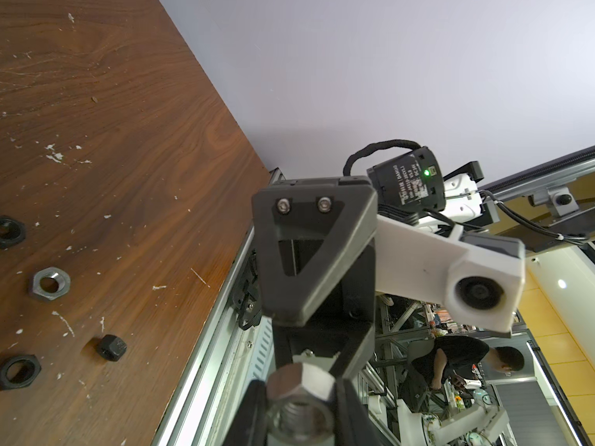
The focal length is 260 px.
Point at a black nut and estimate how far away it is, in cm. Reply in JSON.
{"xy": [2, 231], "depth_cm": 20.6}
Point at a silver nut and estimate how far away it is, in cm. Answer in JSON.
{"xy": [52, 273], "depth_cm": 21.8}
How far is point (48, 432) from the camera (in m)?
0.20
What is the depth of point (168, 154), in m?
0.38
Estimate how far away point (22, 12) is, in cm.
27.2
